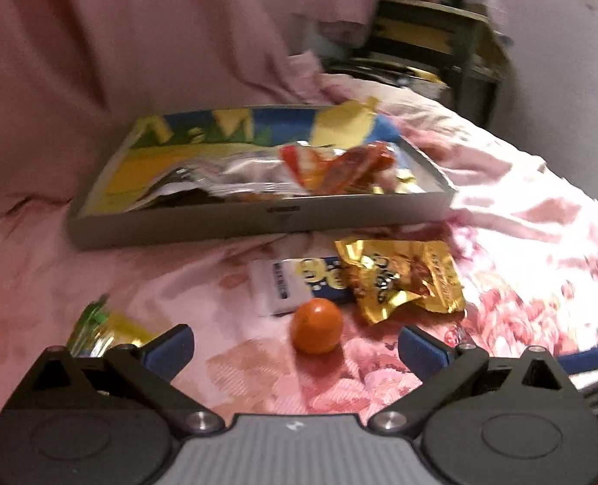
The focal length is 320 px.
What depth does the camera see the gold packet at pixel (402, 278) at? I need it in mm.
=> 222
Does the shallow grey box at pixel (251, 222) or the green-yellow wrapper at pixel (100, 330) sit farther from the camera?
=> shallow grey box
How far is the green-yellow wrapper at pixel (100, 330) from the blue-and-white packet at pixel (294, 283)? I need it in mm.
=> 133
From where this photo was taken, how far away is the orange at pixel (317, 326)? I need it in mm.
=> 179
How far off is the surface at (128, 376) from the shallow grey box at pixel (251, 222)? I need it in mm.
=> 187
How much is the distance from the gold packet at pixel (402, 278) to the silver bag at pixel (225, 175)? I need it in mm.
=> 143
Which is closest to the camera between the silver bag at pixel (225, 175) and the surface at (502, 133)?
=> silver bag at pixel (225, 175)
